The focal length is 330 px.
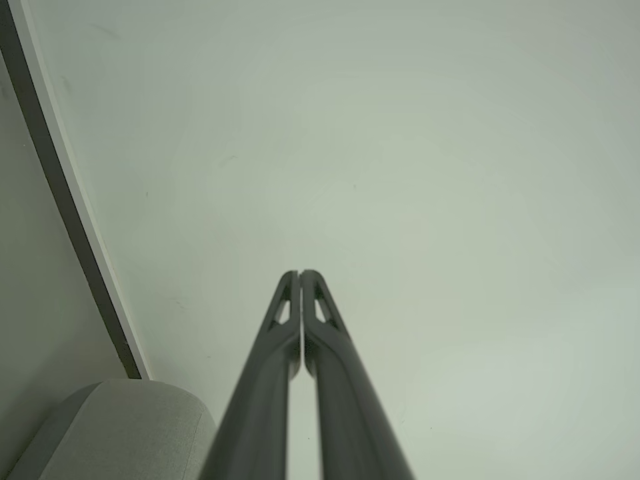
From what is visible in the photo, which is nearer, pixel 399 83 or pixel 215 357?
pixel 399 83

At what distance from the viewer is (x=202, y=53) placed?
0.526 metres

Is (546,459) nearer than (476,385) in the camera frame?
No

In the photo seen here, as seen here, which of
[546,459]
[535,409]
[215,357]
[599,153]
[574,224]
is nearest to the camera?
[599,153]

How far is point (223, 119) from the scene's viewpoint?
576 millimetres

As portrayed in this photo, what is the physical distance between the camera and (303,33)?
0.522 m

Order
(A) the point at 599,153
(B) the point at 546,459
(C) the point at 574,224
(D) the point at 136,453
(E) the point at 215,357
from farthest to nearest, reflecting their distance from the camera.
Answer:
(B) the point at 546,459 → (E) the point at 215,357 → (C) the point at 574,224 → (A) the point at 599,153 → (D) the point at 136,453

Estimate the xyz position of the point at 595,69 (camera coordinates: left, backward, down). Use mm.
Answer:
(-456, -564, -282)

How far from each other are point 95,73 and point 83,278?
1.488 ft

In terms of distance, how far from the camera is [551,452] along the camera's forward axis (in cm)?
113.1

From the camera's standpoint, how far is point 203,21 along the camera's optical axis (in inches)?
19.85

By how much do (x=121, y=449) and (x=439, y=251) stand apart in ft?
2.359

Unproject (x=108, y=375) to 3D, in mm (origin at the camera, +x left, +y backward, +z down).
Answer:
(566, -801, 362)

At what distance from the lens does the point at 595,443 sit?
111.0 centimetres

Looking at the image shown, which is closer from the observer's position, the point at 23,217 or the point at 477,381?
the point at 23,217

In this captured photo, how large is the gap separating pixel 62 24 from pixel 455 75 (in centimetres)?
64.8

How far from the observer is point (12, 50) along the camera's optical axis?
49.1 cm

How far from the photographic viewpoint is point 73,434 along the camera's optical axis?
50.9 centimetres

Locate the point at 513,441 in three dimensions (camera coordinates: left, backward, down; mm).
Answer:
(-653, -1096, 680)

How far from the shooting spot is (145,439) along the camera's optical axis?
20.47 inches

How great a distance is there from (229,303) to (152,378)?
397mm

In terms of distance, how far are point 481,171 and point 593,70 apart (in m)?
0.225

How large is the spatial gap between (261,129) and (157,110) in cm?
18.9
